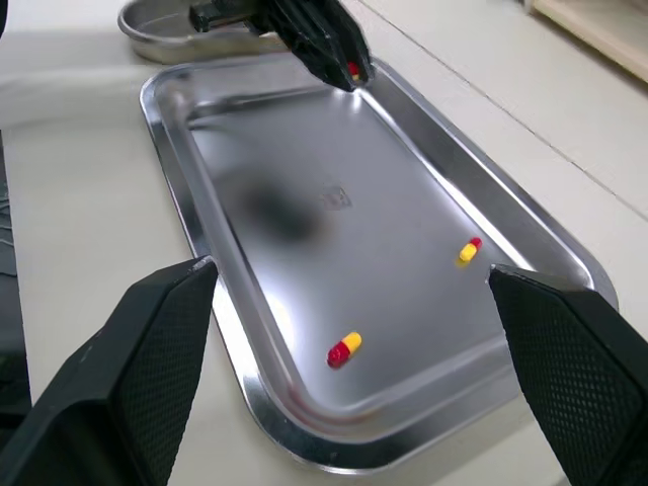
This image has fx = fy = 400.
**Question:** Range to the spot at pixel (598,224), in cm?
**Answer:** It's roughly 28.0 cm from the lens.

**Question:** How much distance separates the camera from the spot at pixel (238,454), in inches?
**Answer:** Roughly 6.5 in from the viewpoint.

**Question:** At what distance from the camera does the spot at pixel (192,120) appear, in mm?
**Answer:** Approximately 300 mm.

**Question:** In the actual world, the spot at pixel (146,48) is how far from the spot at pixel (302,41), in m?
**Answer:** About 0.181 m apart.

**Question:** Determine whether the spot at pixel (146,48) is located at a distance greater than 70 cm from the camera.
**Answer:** no

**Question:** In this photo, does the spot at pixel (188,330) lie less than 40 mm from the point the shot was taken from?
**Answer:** no

